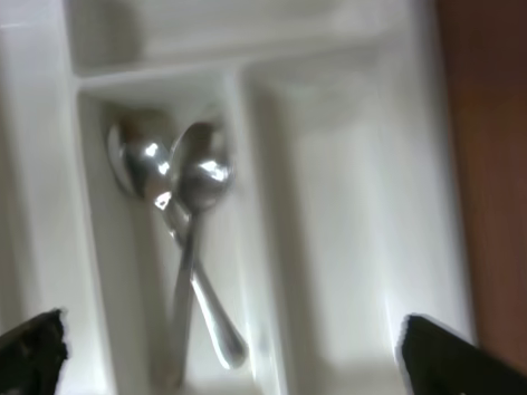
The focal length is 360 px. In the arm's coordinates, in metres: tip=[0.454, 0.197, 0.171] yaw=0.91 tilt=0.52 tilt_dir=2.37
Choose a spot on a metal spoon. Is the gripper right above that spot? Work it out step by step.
Metal spoon: pixel (202, 169)
Where the gripper would land: (215, 266)
Error right in the image ~ -0.010 m
Error up in the image ~ 0.070 m
Image right, in the arm's axes = (cos(yaw), sin(yaw)) = (cos(0.91), sin(0.91)) = (0.614, 0.790)
Image up, in the arm's axes = (-sin(yaw), cos(yaw)) = (-0.790, 0.614)
Move = error right * image right + error up * image up = -0.010 * (0.614, 0.790) + 0.070 * (-0.790, 0.614) = (-0.061, 0.035) m
Goal = tip + move = (0.454, 0.197) + (-0.061, 0.035) = (0.393, 0.232) m
Length of the move = sqrt((-0.061)**2 + 0.035**2) = 0.070 m
Lined up (within 0.02 m)? 0.070 >= 0.02, so no
